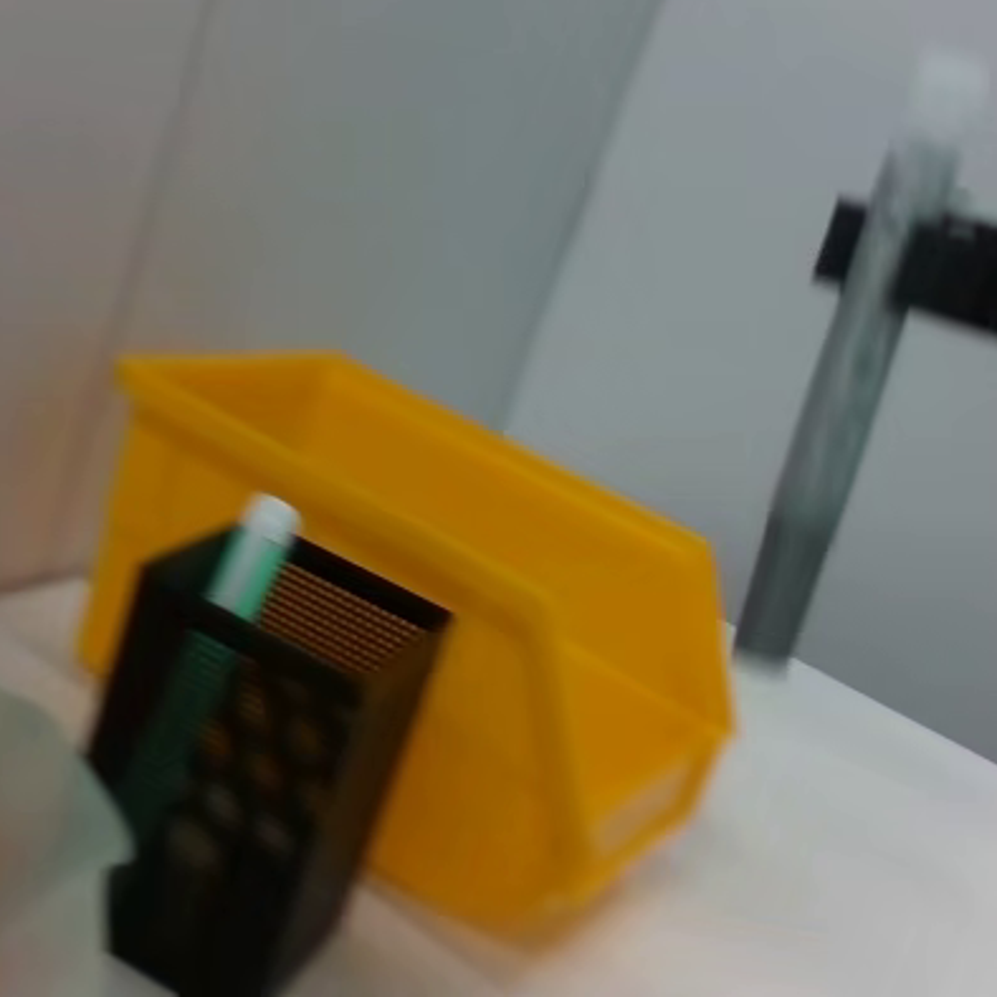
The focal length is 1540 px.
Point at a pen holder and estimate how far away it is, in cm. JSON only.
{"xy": [249, 737], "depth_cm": 40.2}
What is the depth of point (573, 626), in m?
0.592
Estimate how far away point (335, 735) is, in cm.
39.2
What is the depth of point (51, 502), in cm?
62.8
